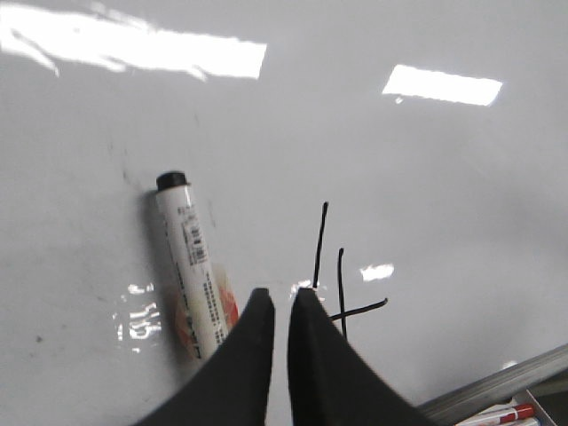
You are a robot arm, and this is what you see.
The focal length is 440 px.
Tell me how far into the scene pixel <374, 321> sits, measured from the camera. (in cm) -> 26 cm or so.
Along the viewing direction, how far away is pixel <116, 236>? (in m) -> 0.19 m or so.
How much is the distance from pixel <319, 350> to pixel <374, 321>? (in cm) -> Roughly 19 cm in a straight line.
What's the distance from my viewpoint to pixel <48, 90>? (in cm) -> Around 18 cm.
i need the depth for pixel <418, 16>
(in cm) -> Pixel <418, 16> sits about 30 cm away.
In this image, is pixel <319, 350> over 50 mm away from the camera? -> Yes.
